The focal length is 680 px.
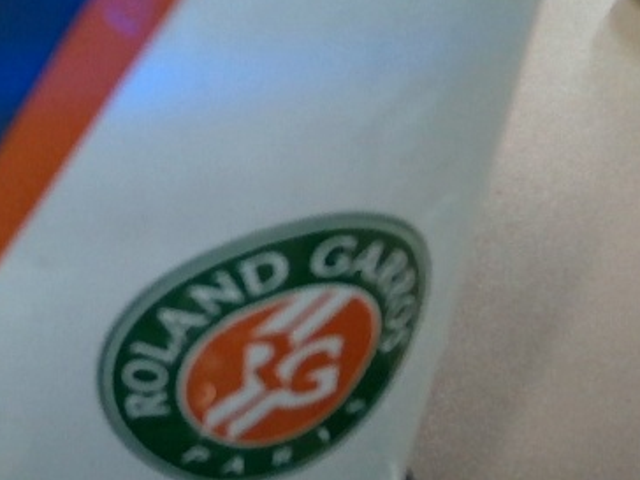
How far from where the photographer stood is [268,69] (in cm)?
6.1

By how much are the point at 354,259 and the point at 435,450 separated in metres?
0.129

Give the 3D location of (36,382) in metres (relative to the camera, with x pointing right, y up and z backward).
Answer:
(-0.031, -0.015, -0.071)

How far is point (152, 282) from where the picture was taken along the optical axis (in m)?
0.067

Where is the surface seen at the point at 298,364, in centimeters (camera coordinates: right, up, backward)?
(-0.3, -1.4, -7.8)

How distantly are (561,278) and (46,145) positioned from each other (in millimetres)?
210

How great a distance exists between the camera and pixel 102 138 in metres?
0.059

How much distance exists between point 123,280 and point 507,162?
0.238m

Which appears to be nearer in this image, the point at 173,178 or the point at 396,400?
the point at 173,178

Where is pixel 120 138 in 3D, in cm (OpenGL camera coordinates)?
(-1.8, 0.9, -5.9)

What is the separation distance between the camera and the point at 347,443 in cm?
9.1

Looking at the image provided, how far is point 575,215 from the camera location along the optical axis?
10.37 inches

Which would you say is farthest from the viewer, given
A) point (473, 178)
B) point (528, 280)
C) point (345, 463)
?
point (528, 280)

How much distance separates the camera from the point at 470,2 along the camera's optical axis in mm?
72

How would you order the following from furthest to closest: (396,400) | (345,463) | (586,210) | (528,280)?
(586,210), (528,280), (396,400), (345,463)

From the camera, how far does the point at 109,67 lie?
0.057 metres

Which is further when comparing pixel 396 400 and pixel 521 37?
pixel 521 37

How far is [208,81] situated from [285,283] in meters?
0.023

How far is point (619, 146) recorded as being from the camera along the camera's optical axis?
0.297 metres

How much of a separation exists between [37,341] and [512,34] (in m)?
0.227

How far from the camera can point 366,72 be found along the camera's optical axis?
65 millimetres

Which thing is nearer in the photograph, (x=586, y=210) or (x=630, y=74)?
(x=586, y=210)
